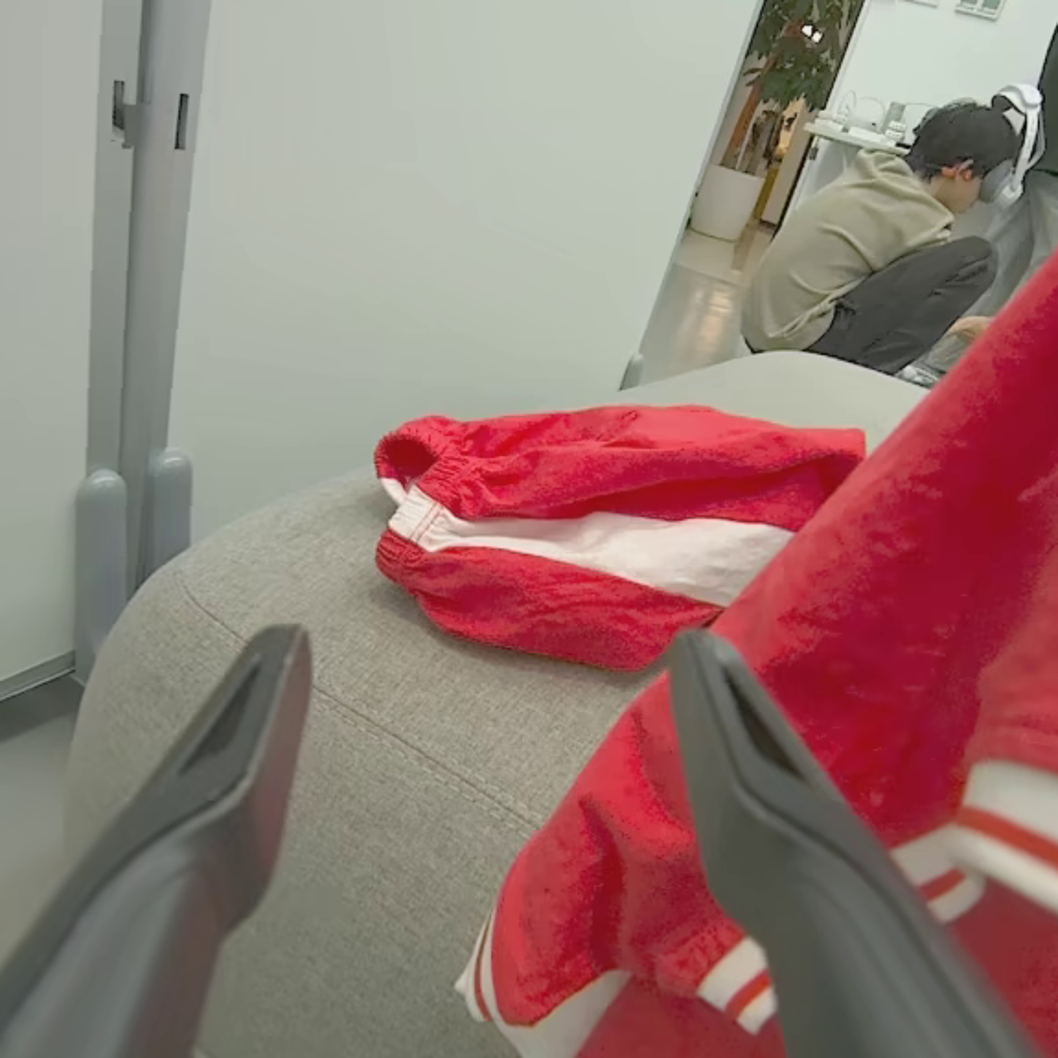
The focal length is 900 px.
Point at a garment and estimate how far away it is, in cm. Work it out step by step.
Position in the image: (873, 218)
Endpoints: (795, 207), (855, 284)
Size in pixels = sqrt((855 - 795)**2 + (284 - 207)**2) = 98 px
Real size ~ 23.1 cm
Distance from the camera = focal length * real size / size in pixels = 900 * 23.1 / 98 = 212.1 cm
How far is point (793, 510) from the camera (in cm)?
35.3
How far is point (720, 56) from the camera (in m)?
1.19
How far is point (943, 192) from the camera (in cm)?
206.1
